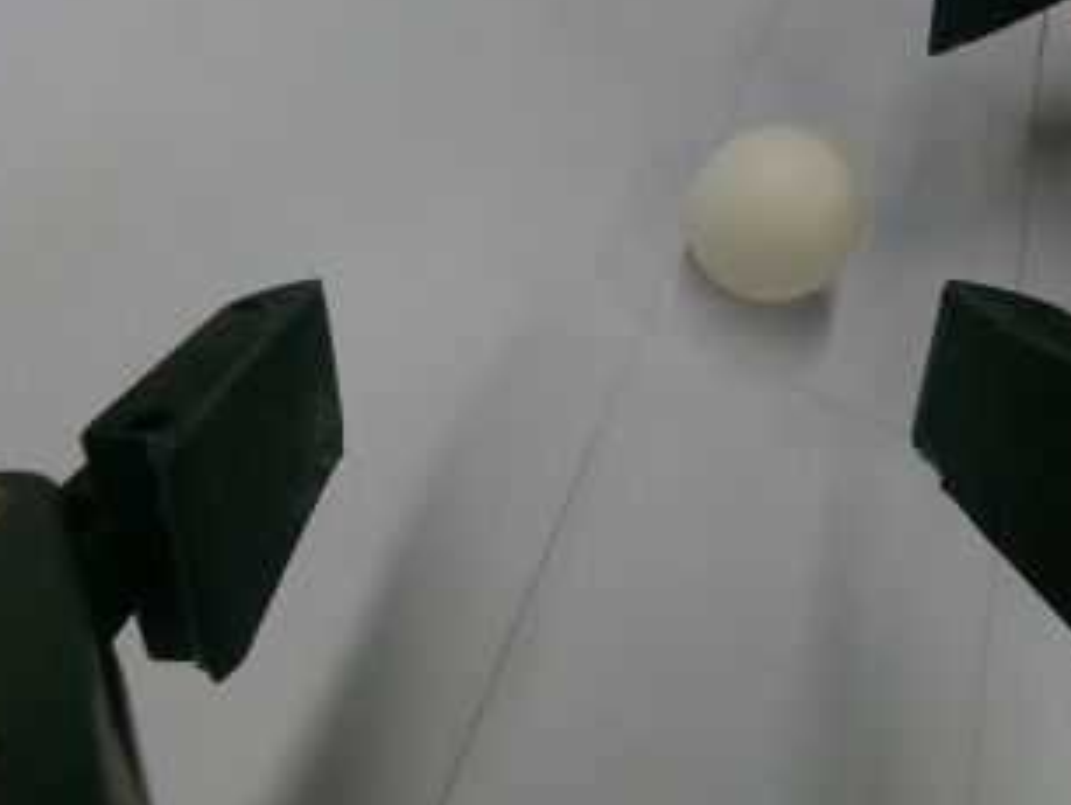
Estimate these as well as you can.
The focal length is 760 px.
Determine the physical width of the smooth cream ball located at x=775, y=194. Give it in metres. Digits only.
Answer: 0.037
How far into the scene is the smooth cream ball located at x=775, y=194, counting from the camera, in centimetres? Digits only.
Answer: 16.0
